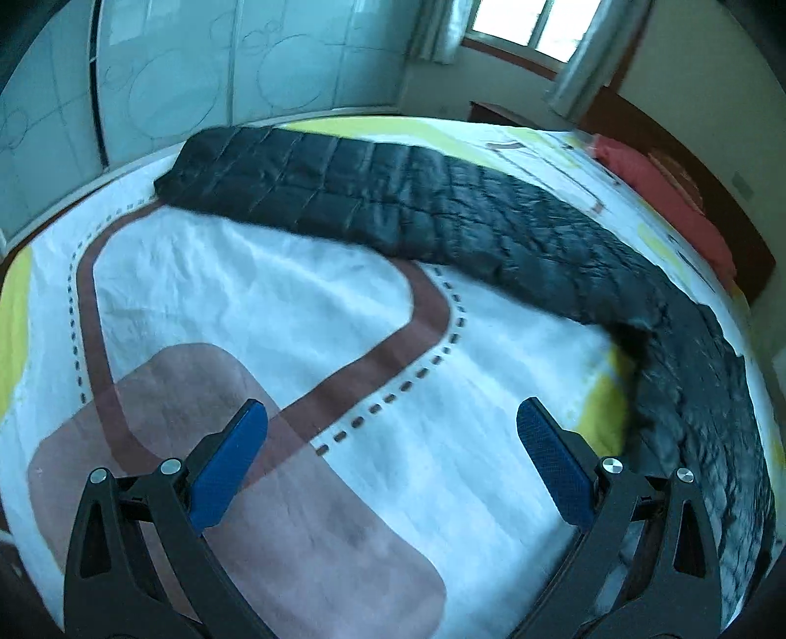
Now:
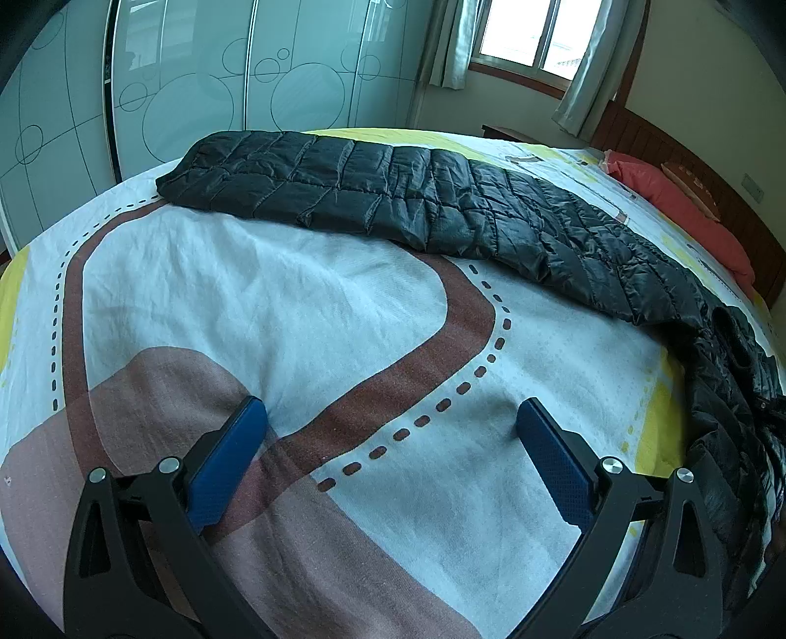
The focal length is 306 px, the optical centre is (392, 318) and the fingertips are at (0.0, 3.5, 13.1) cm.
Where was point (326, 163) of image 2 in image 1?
[311, 165]
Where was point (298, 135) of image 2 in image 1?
[285, 132]
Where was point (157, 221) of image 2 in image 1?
[159, 224]
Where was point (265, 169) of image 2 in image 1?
[255, 171]
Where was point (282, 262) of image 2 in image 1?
[275, 267]
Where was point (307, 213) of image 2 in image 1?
[295, 218]
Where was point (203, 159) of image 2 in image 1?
[197, 159]
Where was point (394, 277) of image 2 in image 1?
[369, 279]
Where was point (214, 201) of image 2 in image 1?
[211, 205]
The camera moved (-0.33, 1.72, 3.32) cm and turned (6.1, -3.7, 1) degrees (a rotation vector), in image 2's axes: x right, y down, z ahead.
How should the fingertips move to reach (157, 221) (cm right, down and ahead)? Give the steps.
Match in image 1: (159, 224)
Lens distortion: noticeable, but triangulation still works here
Without the rotation = (159, 224) rotated by (-6.1, 3.7, -1) degrees = (193, 266)
Parallax in y = 266 - 221 = 45 px
Pixels from centre = 266 - 318 = -52 px
Depth = (focal length × move down - pixels from centre × move ahead) / parallax = (306 × 1.72 - (-52) × 3.32) / 45 = (526.32 - (-172.64)) / 45 = 698.96 / 45 = 15.5 cm
Right of the camera ≈ -16.0 cm
Down from the camera ≈ -6.7 cm
From the fingertips = (right, down, depth) - fingertips = (-16.0, -6.7, 15.5) - (0.0, 3.5, 13.1) = (-16.0, -10.2, 2.4) cm
Between the fingers? no
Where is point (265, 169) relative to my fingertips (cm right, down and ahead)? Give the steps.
Match in image 1: (255, 171)
Lens distortion: noticeable, but triangulation still works here
Without the rotation = (255, 171) rotated by (-6.1, 3.7, -1) degrees = (281, 214)
Parallax in y = 214 - 169 = 45 px
Pixels from centre = 214 - 318 = -104 px
Depth = (focal length × move down - pixels from centre × move ahead) / parallax = (306 × 1.72 - (-104) × 3.32) / 45 = (526.32 - (-345.28)) / 45 = 871.6 / 45 = 19.4 cm
Right of the camera ≈ -9.5 cm
Down from the camera ≈ -11.1 cm
From the fingertips = (right, down, depth) - fingertips = (-9.5, -11.1, 19.4) - (0.0, 3.5, 13.1) = (-9.5, -14.6, 6.3) cm
Between the fingers? no
